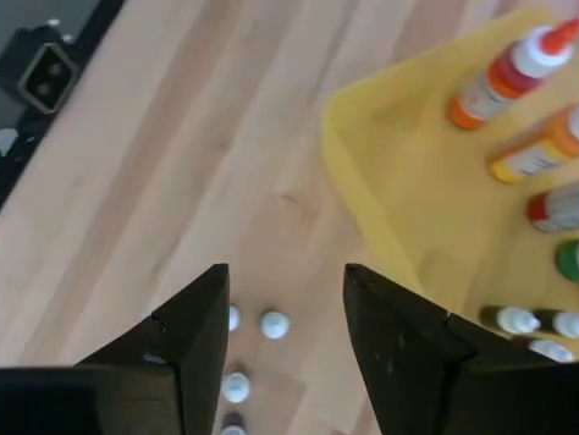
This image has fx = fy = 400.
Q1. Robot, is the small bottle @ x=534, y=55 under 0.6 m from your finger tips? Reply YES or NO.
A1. YES

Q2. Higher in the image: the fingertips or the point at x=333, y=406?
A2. the fingertips

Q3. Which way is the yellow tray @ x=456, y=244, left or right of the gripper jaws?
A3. right

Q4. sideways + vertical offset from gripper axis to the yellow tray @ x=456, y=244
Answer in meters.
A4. right 0.149 and down 0.076

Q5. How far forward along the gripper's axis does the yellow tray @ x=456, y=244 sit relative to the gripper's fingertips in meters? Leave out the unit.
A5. 0.193

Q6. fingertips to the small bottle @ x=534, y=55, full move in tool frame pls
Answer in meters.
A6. right 0.165, up 0.064 and forward 0.172

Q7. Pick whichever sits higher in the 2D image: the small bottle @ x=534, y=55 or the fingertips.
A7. the small bottle @ x=534, y=55

